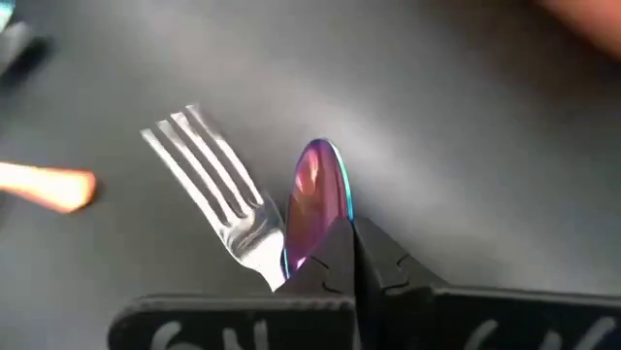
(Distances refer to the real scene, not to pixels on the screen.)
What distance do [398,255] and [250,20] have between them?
153 mm

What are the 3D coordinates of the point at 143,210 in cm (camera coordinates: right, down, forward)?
(-8.9, 1.7, 16.3)

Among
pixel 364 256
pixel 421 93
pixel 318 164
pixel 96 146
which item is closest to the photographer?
pixel 364 256

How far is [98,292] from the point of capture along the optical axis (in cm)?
15.9

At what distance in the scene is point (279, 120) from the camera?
0.160 meters

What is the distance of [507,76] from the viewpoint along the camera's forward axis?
0.477ft

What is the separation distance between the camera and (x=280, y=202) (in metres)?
0.151

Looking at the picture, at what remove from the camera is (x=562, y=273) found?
127mm

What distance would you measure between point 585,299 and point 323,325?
0.098 feet

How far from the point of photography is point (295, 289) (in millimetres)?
60

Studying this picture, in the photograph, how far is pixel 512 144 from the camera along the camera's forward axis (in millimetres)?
140

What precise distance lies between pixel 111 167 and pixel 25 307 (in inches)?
3.30

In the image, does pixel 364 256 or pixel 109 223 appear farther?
pixel 109 223

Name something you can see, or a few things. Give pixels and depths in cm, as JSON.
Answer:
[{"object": "fork", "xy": [209, 185], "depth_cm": 15.9}, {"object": "bowl", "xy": [315, 190], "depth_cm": 12.6}]

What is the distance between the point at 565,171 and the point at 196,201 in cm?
16.9

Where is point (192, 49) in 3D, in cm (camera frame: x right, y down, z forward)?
(-6.9, -7.1, 17.6)

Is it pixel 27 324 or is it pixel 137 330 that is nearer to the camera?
pixel 137 330

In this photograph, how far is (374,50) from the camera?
0.158 m
